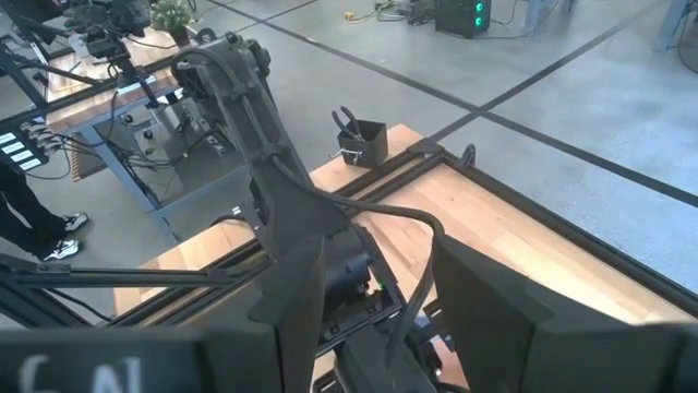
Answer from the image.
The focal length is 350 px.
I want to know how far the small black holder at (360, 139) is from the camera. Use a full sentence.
The distance from the camera to the small black holder at (360, 139) is 0.79 m.
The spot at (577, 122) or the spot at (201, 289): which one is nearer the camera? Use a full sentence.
In the depth comparison of the spot at (577, 122) and the spot at (201, 289), the closer one is the spot at (201, 289).
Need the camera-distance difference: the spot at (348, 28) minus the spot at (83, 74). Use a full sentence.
Measured from the camera, the spot at (348, 28) sits behind the spot at (83, 74) by 2.60 m.
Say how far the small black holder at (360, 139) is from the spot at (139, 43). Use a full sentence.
In the real scene, the small black holder at (360, 139) and the spot at (139, 43) are separated by 1.50 m, point to point.
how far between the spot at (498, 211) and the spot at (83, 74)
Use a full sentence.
Taking depth into account, the spot at (498, 211) and the spot at (83, 74) are 1.89 m apart.
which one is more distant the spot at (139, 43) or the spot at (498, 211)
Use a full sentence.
Between the spot at (139, 43) and the spot at (498, 211), the more distant from the lens is the spot at (139, 43).
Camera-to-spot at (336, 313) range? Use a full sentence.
Along the camera's viewing axis, the spot at (336, 313) is 0.27 m out.
